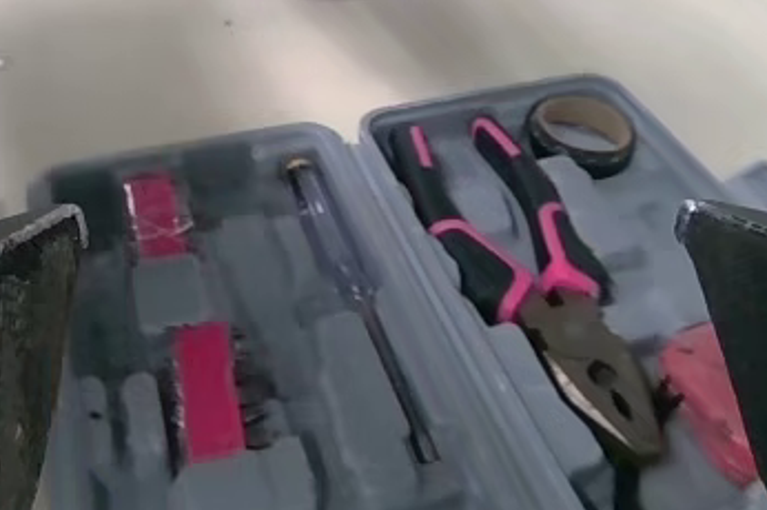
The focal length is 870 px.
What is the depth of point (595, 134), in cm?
35.1
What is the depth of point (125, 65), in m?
0.42
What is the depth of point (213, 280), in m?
0.29
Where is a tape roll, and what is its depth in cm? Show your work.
Position in the image: (568, 111)
Edge pixels: (530, 111), (633, 153)
Size in the image = √((633 − 530)² + (153 − 111)²) = 111 px
Actual size ≈ 4.3 cm
Distance from the camera = focal length × actual size ÷ size in the image = 870 × 4.3 ÷ 111 = 33.7 cm
